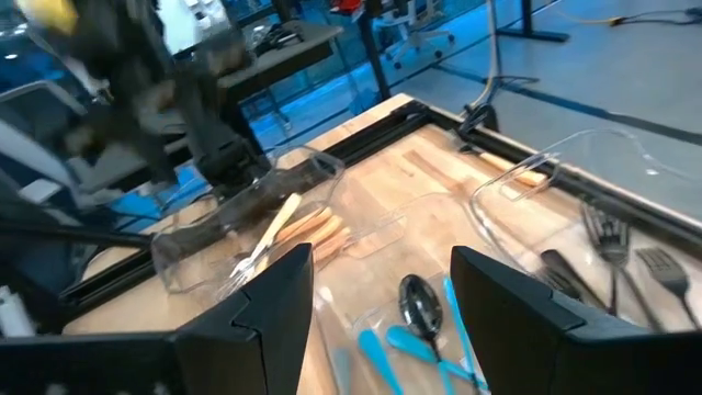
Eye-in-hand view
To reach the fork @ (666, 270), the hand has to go right.
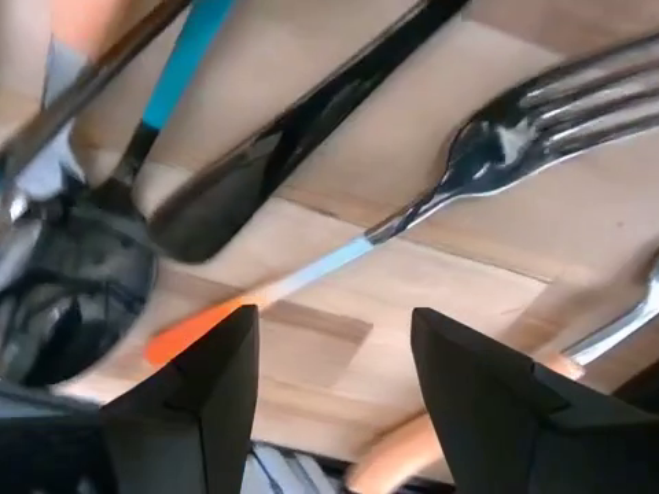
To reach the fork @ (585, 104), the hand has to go right.
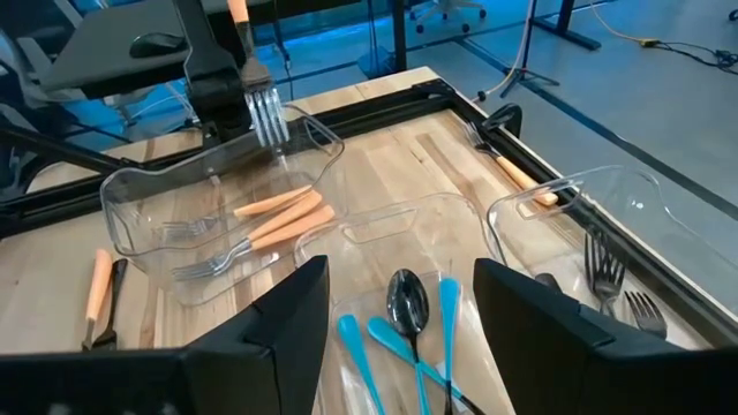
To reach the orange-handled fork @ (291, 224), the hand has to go left.
